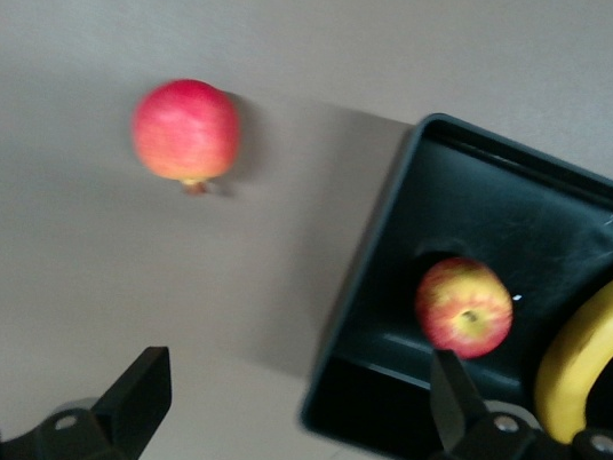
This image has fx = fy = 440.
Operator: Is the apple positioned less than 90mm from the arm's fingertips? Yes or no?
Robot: No
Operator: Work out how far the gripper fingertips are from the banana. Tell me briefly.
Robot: From the fingertips, the distance to the banana comes to 294mm.
